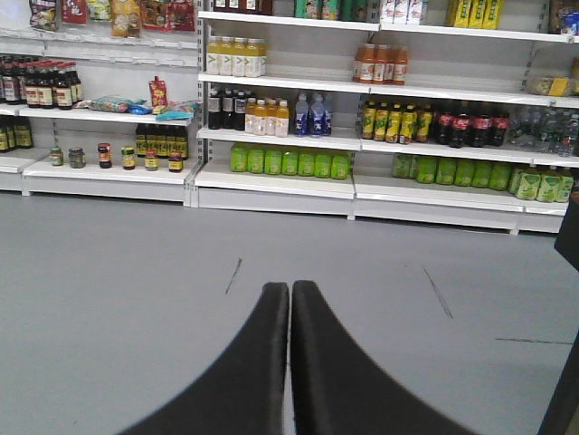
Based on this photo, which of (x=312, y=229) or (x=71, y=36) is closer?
(x=312, y=229)

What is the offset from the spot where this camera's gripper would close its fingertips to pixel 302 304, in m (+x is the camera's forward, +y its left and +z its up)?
(-0.018, -0.003, 0.007)

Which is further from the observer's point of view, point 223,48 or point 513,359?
point 223,48

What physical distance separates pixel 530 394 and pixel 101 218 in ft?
6.58

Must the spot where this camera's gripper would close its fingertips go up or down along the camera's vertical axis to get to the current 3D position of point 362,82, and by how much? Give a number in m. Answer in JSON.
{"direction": "up", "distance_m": 0.686}

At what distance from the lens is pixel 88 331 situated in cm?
151.9

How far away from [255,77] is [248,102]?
5.59 inches

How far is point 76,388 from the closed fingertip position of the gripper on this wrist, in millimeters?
1408

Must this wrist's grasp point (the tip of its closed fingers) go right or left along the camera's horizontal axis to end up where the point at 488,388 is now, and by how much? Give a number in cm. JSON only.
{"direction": "right", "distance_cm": 61.7}

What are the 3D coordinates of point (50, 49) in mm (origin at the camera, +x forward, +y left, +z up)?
(2631, 1378, 899)

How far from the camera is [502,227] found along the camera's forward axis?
8.059 feet

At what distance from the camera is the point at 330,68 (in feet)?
8.49

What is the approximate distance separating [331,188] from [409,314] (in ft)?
3.12

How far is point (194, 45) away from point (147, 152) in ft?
2.20

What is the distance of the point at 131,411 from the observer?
1.23 m

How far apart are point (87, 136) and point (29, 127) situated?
0.35 metres

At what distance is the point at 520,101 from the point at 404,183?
724 millimetres

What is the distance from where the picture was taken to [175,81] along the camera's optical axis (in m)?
2.69

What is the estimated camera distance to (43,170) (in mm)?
2500

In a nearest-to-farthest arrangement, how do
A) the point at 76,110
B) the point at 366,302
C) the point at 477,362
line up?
the point at 477,362
the point at 366,302
the point at 76,110

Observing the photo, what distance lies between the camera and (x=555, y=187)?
2.44 metres

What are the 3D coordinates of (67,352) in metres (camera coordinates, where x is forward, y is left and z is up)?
(1.422, 0.690, -0.466)

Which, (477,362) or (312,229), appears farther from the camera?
(312,229)

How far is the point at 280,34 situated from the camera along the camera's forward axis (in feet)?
8.28

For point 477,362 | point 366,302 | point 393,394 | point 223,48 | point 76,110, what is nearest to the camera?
point 393,394

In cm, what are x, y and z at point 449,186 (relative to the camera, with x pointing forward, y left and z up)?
(263.7, -94.9, 10.3)

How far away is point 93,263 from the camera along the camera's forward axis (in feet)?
6.31
